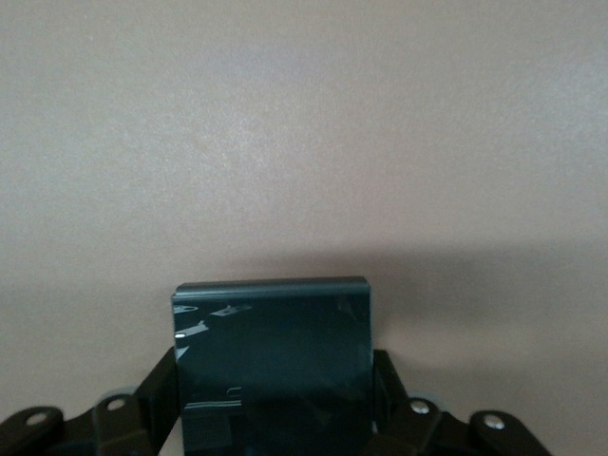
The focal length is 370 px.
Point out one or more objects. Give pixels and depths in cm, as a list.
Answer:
- black phone (272, 332): 13.2 cm

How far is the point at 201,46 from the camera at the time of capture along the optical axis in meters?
0.15

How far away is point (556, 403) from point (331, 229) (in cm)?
11.5

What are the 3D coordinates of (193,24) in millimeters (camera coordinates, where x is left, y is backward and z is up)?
(46, -149, 84)

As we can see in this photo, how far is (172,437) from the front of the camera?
0.15 meters

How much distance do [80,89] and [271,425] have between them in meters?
0.15

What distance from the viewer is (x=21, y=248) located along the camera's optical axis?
0.15 m

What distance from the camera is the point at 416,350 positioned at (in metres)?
0.15

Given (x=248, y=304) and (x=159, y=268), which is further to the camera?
(x=159, y=268)

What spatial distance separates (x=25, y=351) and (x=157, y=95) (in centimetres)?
12.2

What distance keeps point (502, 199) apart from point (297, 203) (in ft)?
0.27

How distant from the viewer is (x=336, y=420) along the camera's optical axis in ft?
0.44

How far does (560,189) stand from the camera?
0.477 feet

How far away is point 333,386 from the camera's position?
13.3cm

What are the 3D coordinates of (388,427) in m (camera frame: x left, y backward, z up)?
(-0.022, -0.099, -0.054)

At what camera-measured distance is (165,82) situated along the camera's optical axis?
5.90 inches
